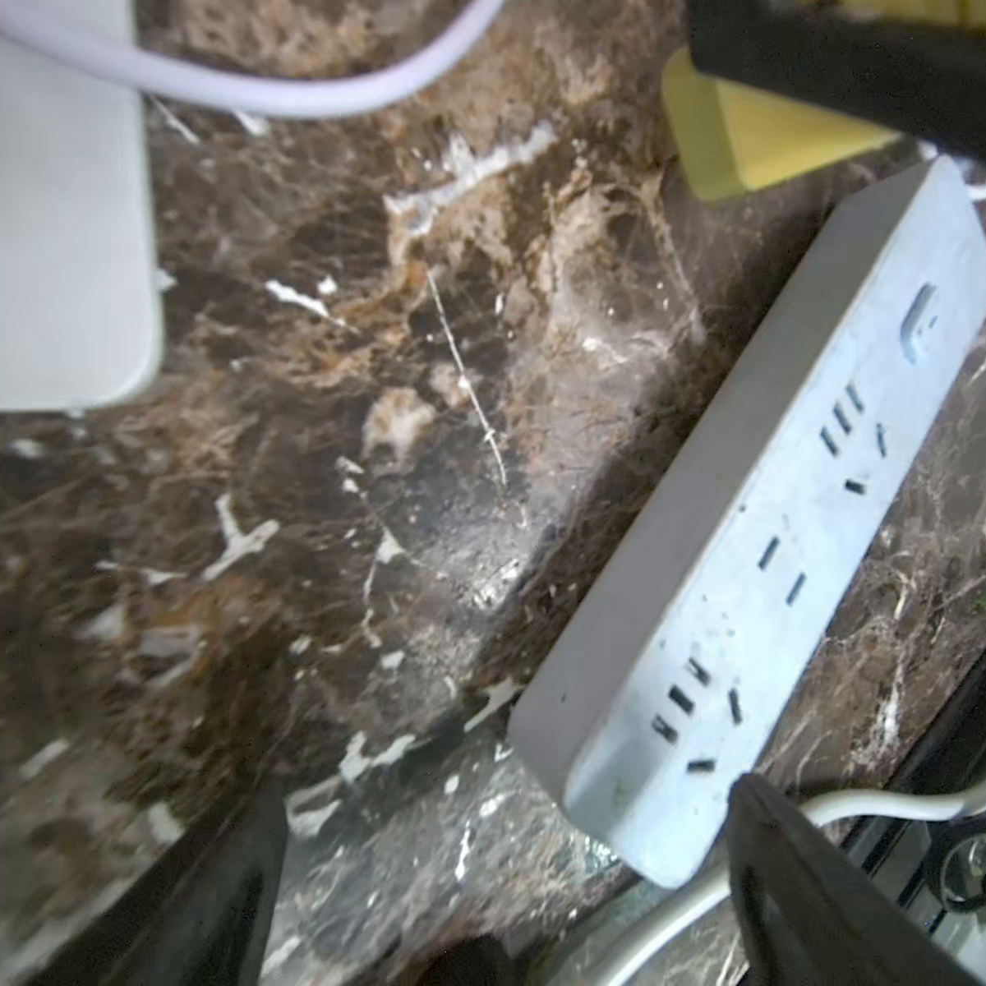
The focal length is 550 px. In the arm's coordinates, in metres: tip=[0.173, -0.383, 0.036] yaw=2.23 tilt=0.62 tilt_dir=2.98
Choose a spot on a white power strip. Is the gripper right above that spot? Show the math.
White power strip: pixel (767, 547)
Going straight down, the gripper lands at: (443, 738)
Gap right in the image ≈ 0.062 m
Gap up in the image ≈ 0.038 m
Image right, in the arm's axes = (cos(yaw), sin(yaw)) = (cos(2.23), sin(2.23)) = (-0.612, 0.790)
Image up, in the arm's axes = (-sin(yaw), cos(yaw)) = (-0.790, -0.612)
Move = gap right × image right + gap up × image up = 0.062 × (-0.612, 0.790) + 0.038 × (-0.790, -0.612) = (-0.068, 0.026) m
Goal = tip + move = (0.173, -0.383) + (-0.068, 0.026) = (0.105, -0.357) m
Distance to move = √((-0.068)² + 0.026²) = 0.073 m
Lined up (within 0.02 m)? 0.073 ≥ 0.02, so no
